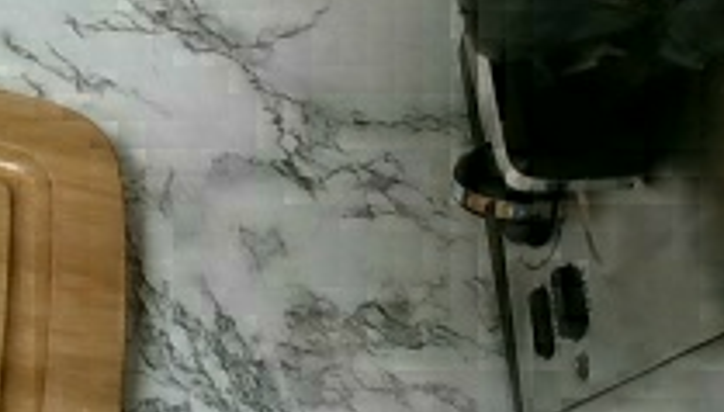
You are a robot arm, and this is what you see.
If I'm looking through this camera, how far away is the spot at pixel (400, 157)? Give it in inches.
11.8
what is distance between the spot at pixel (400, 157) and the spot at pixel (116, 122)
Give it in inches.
3.0
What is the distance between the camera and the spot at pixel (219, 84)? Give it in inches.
11.6
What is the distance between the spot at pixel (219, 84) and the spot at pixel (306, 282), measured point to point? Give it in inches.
2.4
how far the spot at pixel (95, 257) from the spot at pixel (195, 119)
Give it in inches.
2.2
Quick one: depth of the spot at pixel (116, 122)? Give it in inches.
11.2
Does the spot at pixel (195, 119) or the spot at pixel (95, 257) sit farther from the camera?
spot at pixel (195, 119)
